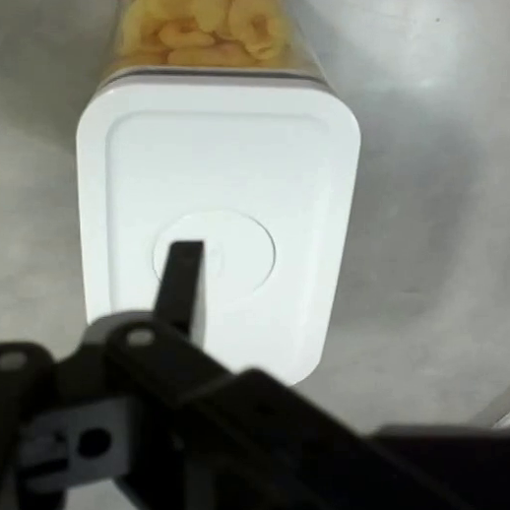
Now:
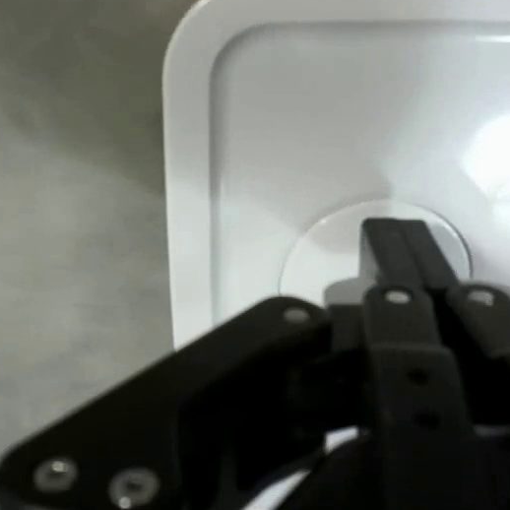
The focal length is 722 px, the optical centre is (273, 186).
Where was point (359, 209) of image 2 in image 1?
[201, 215]
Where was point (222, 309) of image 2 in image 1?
[118, 272]
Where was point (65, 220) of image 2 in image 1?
[14, 176]
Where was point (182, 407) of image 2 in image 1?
on the gripper
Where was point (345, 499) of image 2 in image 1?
on the gripper
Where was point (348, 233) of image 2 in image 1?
[197, 230]
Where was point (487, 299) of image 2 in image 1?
on the gripper
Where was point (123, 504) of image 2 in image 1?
on the gripper
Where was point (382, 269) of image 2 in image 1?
on the gripper
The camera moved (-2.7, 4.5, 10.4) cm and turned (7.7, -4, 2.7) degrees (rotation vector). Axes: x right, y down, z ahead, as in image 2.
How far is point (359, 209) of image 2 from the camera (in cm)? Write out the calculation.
In image 1: (201, 215)
Lens distortion: small
Corrected for the turn = (201, 215) rotated by (-7.7, 4, -2.7) degrees = (255, 315)
Parallax in y = 315 − 209 = 106 px
Pixels from centre = 315 − 186 = 129 px
Depth = (focal length × move down − pixels from centre × move ahead) / parallax = (722 × 4.5 − 129 × 10.4) / 106 = (3249 − 1341.6) / 106 = 1907.4 / 106 = 18.0 cm
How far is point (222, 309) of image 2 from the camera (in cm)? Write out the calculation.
In image 1: (118, 272)
Lens distortion: small
Corrected for the turn = (118, 272) rotated by (-7.7, 4, -2.7) degrees = (173, 377)
Parallax in y = 377 − 309 = 68 px
Pixels from centre = 377 − 186 = 191 px
Depth = (focal length × move down − pixels from centre × move ahead) / parallax = (722 × 4.5 − 191 × 10.4) / 68 = (3249 − 1986.4) / 68 = 1262.6 / 68 = 18.6 cm
